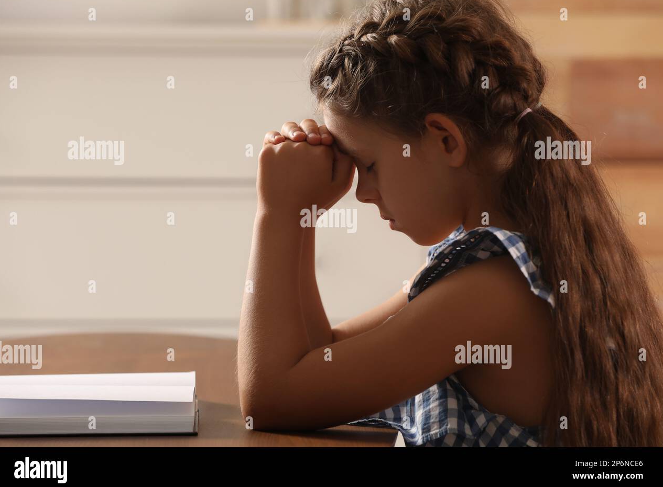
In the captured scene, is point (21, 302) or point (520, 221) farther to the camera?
point (21, 302)

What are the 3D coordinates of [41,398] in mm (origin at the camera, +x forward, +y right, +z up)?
(758, -317, -169)

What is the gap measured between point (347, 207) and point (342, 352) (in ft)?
6.41

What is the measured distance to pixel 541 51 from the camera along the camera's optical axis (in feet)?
8.86

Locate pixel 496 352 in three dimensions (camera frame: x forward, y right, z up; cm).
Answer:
(83, 20, -13)

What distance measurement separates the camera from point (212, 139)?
2690 mm

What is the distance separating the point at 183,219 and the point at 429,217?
74.0 inches

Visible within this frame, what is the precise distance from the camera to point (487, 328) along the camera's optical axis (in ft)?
2.65

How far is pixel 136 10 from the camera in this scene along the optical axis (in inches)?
118

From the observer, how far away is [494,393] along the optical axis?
85 centimetres

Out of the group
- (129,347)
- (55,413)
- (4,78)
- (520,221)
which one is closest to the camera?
(55,413)

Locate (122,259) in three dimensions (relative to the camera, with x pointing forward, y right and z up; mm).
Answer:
(2752, -828, -63)

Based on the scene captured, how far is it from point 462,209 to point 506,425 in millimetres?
305

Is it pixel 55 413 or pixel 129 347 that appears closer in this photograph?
pixel 55 413

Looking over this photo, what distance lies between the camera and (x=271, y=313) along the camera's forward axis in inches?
34.4

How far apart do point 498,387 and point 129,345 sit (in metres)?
0.74

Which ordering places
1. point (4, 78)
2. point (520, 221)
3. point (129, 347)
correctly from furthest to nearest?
point (4, 78) > point (129, 347) > point (520, 221)

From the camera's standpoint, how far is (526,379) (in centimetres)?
84

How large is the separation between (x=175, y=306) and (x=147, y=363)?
1.28 meters

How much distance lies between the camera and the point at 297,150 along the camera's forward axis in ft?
3.17

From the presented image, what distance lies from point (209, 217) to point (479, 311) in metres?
2.03

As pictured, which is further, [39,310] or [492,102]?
[39,310]

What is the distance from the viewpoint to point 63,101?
2672 millimetres
